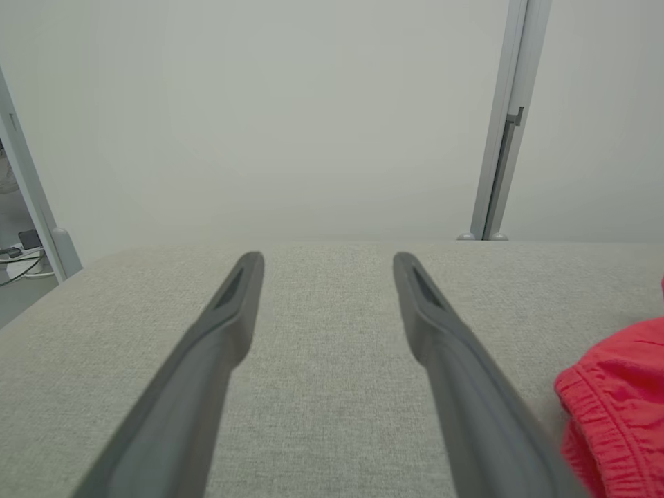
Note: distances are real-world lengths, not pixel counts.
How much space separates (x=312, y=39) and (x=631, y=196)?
2.389ft

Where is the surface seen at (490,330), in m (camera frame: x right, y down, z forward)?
(0.133, 0.069, 0.283)

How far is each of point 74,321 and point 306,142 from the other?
0.503 m

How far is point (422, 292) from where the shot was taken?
0.088 metres

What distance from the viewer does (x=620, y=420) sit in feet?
0.489

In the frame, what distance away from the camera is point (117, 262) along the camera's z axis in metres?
0.451

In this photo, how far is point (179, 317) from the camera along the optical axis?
320 mm

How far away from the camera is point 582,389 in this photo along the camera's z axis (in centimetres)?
16.8

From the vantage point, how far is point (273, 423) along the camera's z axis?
22.1cm

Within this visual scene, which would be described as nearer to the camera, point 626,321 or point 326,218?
point 626,321

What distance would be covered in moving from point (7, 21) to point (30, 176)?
0.341 meters

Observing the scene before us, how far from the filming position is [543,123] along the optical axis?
0.635 metres

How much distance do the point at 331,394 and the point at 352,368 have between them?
27 millimetres

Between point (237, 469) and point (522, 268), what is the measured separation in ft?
1.103

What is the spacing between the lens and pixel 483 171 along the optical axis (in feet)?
2.265

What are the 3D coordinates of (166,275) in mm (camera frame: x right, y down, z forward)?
(-194, 31, 401)

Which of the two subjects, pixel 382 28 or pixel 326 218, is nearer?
pixel 382 28

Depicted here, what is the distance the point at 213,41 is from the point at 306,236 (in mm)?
432

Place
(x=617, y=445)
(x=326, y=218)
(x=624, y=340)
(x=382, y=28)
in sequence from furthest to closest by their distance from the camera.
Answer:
1. (x=326, y=218)
2. (x=382, y=28)
3. (x=624, y=340)
4. (x=617, y=445)

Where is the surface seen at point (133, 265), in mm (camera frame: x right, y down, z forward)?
(-255, 21, 436)

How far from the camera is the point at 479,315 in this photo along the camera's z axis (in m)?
0.301

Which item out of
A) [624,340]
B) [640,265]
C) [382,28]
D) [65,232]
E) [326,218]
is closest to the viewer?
[624,340]

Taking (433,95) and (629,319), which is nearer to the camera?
(629,319)
